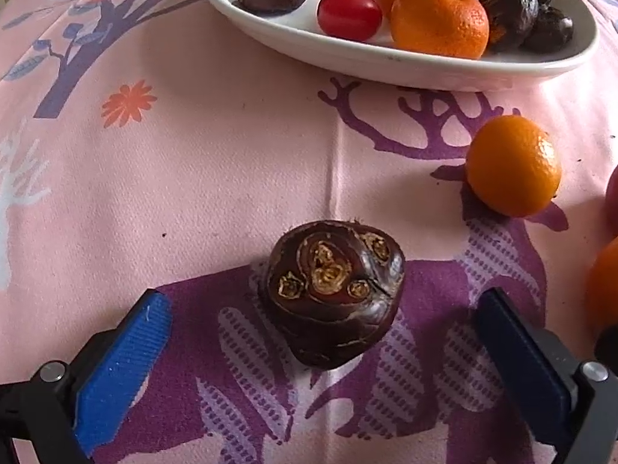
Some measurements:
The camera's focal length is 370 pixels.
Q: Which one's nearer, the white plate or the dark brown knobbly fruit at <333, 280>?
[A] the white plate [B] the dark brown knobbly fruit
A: [B]
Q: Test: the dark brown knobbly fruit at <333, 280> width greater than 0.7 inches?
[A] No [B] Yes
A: [B]
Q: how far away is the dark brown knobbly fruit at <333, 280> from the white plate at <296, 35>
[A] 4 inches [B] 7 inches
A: [A]
